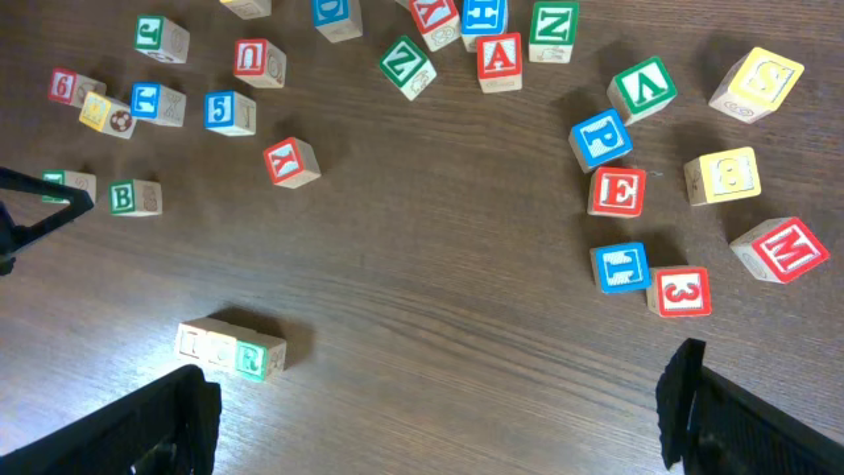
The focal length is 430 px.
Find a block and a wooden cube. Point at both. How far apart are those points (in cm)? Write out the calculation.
Block: pixel (781, 251), depth ≈ 25.7 cm
Wooden cube: pixel (722, 176), depth ≈ 26.6 cm
Gap in the image plane ≈ 5.6 cm
Depth gap = 26.6 - 25.7 = 0.9 cm
Straight-line distance = √(gap in the image plane² + depth gap²) = √(5.6² + 0.9²) = 5.7 cm
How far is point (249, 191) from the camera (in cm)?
38.6
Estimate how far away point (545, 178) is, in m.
0.321
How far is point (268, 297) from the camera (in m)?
0.382
